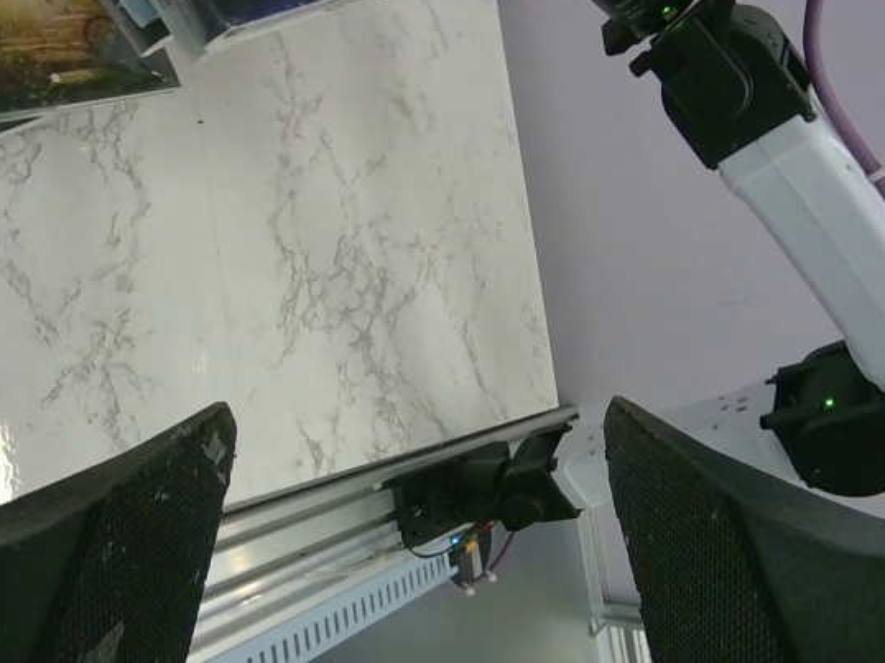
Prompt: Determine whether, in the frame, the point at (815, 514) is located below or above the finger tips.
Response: below

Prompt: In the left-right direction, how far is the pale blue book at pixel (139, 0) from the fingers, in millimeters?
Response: 101mm left

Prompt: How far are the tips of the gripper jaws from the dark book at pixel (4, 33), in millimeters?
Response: ~352mm

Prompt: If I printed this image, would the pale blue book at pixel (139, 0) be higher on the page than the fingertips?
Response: yes

